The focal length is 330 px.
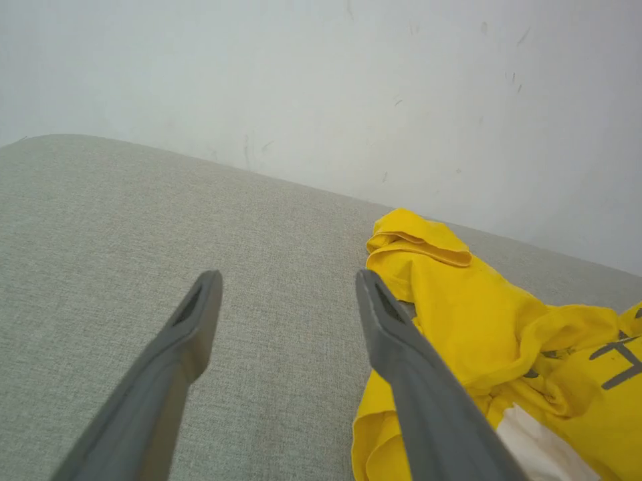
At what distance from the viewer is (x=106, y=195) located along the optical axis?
1.010ft

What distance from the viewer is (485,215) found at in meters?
0.660

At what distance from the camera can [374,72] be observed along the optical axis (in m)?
0.521

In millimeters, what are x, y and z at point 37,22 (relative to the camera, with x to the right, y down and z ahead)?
(-460, -356, 480)

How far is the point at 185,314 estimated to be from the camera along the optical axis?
0.084m

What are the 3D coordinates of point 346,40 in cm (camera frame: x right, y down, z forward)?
(3.8, -30.4, 49.6)

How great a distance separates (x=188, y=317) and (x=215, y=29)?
550mm

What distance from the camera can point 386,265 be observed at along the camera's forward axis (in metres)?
0.286

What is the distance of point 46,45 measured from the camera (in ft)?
1.642

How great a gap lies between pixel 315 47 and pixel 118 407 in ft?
1.816

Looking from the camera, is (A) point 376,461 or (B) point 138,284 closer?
(A) point 376,461

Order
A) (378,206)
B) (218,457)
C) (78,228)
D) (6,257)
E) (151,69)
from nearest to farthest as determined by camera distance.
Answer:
(218,457) < (6,257) < (78,228) < (378,206) < (151,69)

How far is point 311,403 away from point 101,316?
0.465 ft

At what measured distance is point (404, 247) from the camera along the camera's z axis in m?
0.286

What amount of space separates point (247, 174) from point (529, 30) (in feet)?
1.525

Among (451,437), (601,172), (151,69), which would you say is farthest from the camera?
(601,172)

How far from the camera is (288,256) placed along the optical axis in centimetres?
29.4

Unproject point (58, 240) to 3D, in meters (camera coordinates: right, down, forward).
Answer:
(-0.206, 0.000, 0.243)

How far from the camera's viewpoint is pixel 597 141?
1.882 ft

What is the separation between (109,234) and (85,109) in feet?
1.491

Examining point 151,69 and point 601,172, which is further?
point 601,172

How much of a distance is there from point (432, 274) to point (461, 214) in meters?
0.446

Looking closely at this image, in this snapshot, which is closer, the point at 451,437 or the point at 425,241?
the point at 451,437
